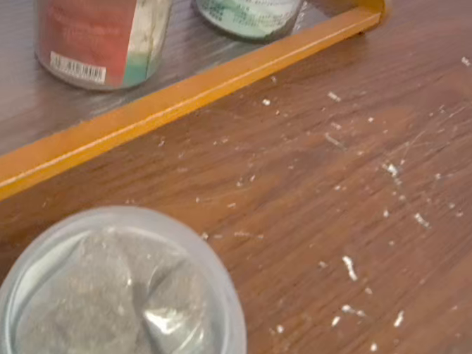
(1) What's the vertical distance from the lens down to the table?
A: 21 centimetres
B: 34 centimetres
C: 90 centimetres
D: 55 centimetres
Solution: A
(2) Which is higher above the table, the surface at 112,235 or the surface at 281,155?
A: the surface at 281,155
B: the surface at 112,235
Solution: B
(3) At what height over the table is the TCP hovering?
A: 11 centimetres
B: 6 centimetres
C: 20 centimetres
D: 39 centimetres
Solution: A
